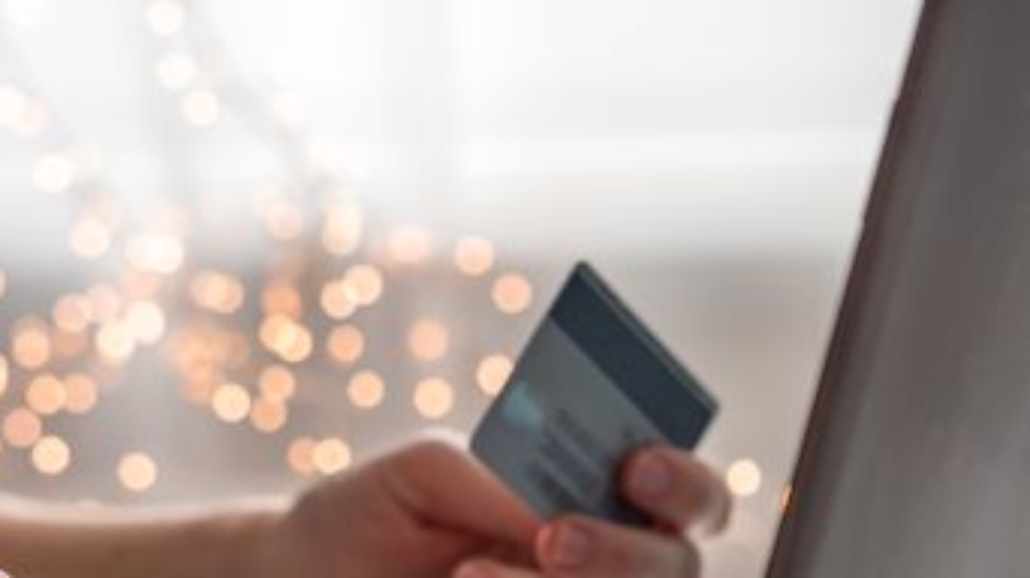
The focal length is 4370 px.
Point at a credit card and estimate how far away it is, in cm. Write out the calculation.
Location: (588, 404)
Edge pixels: (528, 504), (636, 317)
Apparent size = sqrt((636 - 528)**2 + (504 - 317)**2) = 216 px
True size ~ 6.4 cm
Distance = focal length * true size / apparent size = 4370 * 6.4 / 216 = 129.5 cm
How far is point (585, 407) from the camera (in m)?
1.294
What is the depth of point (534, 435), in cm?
129.4
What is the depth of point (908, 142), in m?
0.942
